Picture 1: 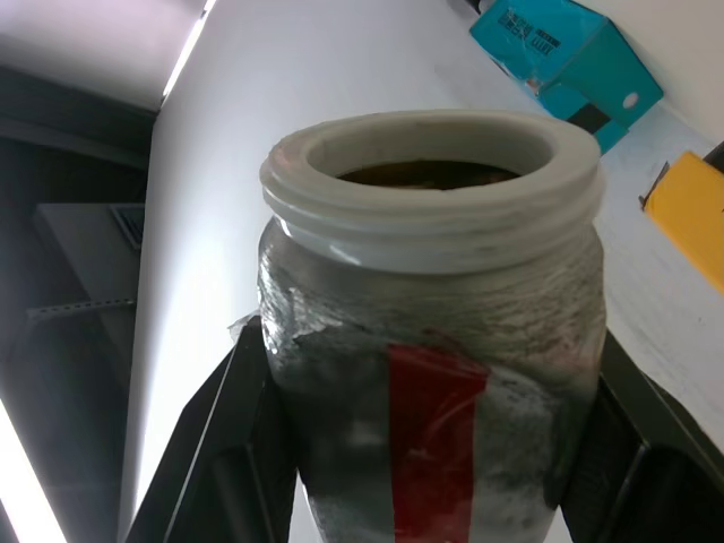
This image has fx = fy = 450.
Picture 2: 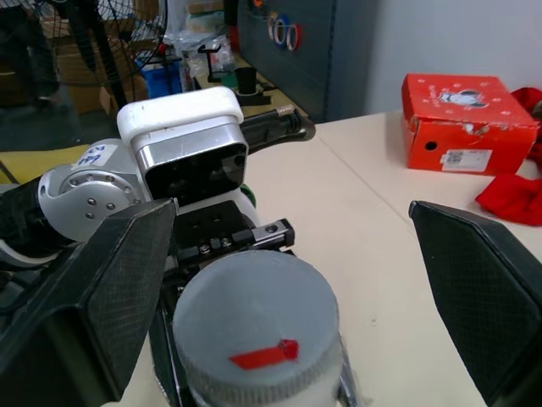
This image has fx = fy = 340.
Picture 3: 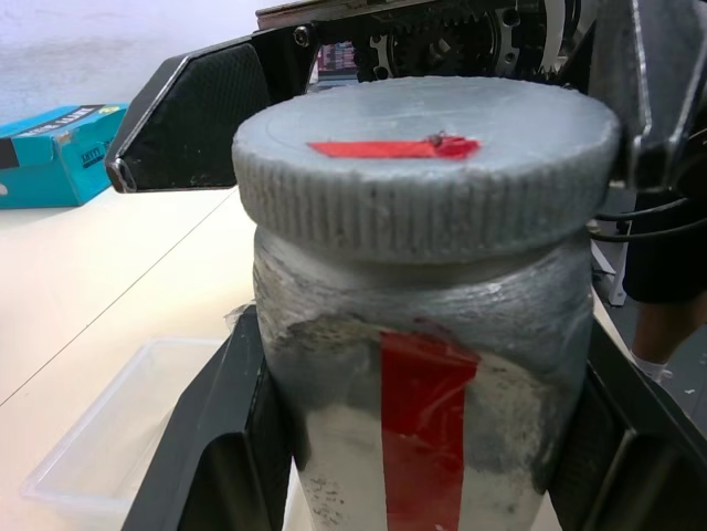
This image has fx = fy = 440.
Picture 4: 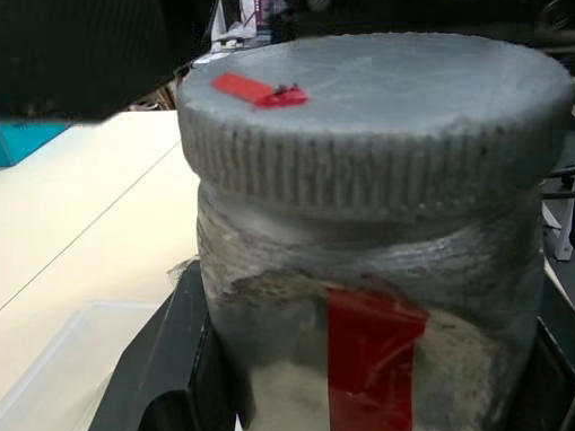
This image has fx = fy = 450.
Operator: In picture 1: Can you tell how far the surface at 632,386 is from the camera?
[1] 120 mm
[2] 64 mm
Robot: [2] 64 mm
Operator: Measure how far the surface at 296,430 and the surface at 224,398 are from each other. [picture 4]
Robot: 13 mm
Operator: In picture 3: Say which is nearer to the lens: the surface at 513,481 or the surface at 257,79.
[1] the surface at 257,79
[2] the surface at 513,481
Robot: [2] the surface at 513,481
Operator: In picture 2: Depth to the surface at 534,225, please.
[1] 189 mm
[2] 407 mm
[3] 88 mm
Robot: [2] 407 mm
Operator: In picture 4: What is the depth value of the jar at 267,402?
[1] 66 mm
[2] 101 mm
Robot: [1] 66 mm
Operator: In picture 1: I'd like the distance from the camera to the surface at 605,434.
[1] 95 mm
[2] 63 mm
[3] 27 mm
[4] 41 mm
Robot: [2] 63 mm
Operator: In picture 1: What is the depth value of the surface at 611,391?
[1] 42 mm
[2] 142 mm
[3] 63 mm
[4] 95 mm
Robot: [3] 63 mm
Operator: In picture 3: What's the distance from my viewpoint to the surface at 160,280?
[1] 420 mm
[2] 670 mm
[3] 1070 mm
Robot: [1] 420 mm
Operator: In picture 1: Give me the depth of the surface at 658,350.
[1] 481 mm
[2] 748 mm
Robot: [1] 481 mm
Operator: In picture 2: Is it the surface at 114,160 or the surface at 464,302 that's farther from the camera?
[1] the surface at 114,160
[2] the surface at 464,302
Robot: [1] the surface at 114,160
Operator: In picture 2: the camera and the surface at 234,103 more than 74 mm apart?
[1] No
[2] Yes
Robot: [2] Yes
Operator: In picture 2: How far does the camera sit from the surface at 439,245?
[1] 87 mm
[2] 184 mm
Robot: [1] 87 mm
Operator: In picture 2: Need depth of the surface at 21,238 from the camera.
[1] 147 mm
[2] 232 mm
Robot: [2] 232 mm
